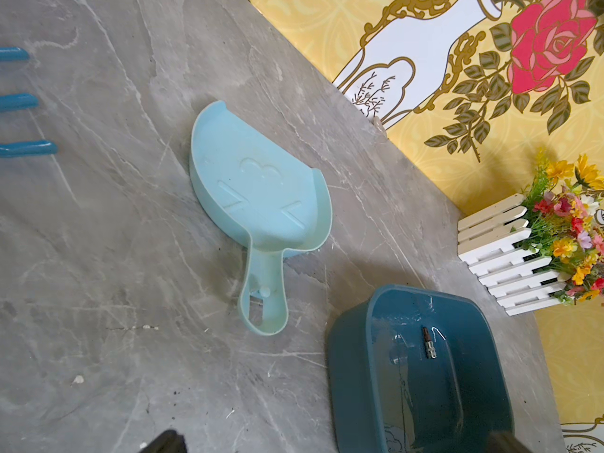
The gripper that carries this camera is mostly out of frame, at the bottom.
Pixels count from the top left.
1. Is the light blue dustpan at (260, 191) at a distance of less than 20 cm from the tips of the gripper fingers? (yes/no)
No
2. Is the dark teal storage box at (417, 409) at a distance of less than 10 cm from the tips of the gripper fingers? (yes/no)
No
